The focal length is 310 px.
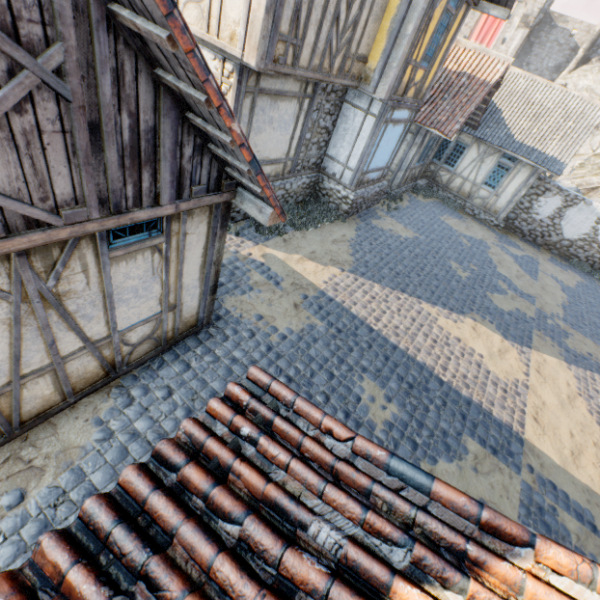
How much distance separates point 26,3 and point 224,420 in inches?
106

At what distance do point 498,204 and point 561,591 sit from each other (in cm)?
1958

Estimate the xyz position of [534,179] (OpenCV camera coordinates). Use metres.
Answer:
(11.98, -6.12, 15.66)

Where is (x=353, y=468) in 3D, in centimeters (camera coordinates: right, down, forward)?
(29, 91, 166)

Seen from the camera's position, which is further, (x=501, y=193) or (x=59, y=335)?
(x=501, y=193)

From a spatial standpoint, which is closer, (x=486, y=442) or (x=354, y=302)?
(x=486, y=442)

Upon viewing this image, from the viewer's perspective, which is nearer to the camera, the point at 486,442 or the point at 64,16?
the point at 64,16

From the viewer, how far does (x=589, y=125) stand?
576 inches

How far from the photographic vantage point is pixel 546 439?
6.93 metres

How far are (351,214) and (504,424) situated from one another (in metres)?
8.57

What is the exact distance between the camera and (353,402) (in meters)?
6.06

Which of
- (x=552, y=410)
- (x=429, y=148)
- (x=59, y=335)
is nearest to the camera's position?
(x=59, y=335)

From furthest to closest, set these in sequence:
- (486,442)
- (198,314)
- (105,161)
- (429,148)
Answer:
1. (429,148)
2. (486,442)
3. (198,314)
4. (105,161)

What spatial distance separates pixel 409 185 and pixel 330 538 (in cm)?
1790

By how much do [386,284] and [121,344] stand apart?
7357mm

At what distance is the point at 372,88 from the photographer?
9199mm

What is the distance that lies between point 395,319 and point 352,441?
7.03m

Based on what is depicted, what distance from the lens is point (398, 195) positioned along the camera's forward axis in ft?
52.2

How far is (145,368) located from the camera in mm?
5273

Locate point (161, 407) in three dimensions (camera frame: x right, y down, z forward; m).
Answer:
(-2.19, 1.70, 4.90)

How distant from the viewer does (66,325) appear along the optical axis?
366 centimetres

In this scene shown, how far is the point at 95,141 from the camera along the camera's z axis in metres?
2.51

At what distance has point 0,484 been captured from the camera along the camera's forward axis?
146 inches
